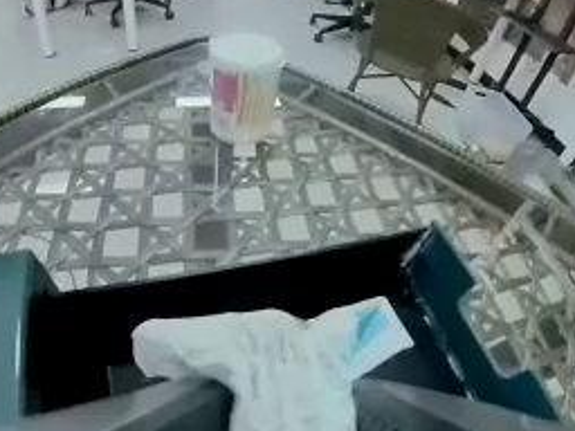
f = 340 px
I'd like to know the width of the white cup. I need it in mm. Tell me briefly.
Answer:
50 millimeters, roughly.
Give the true size of the white cup along its longest axis. I need it in mm. Tell me briefly.
Answer:
87 millimeters.
distance from camera to the white cup? I need it in mm. Tell me briefly.
Answer:
232 millimeters or so.
